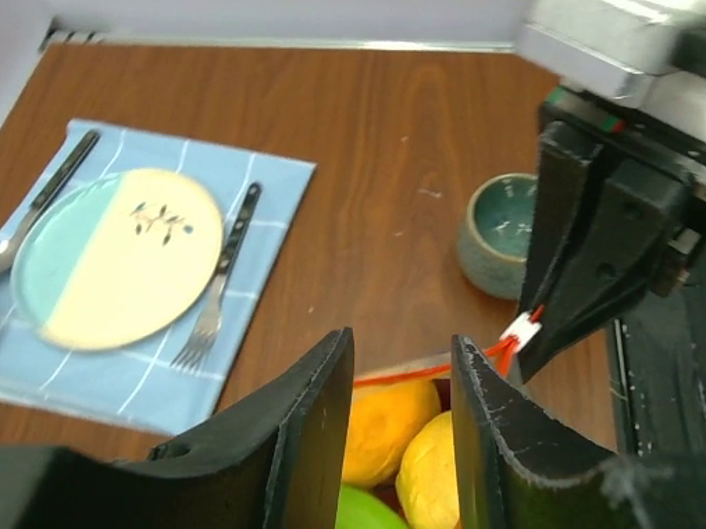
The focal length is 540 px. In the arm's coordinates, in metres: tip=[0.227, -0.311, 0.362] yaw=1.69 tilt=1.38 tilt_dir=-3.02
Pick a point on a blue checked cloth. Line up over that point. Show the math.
Blue checked cloth: at (125, 386)
Where the gripper would land: (438, 496)
Gap right in the image ≈ -0.282 m
Gap up in the image ≈ 0.094 m
Image right, in the arm's axes = (cos(yaw), sin(yaw)) = (cos(1.69), sin(1.69)) = (-0.119, 0.993)
Image up, in the arm's axes = (-sin(yaw), cos(yaw)) = (-0.993, -0.119)
Move = gap right × image right + gap up × image up = -0.282 × (-0.119, 0.993) + 0.094 × (-0.993, -0.119) = (-0.060, -0.291) m
New position = tip + move = (0.227, -0.311) + (-0.060, -0.291) = (0.167, -0.602) m
Length of the move = √((-0.060)² + (-0.291)²) = 0.297 m
Lined up to begin with (within 0.02 m)? 0.297 ≥ 0.02, so no
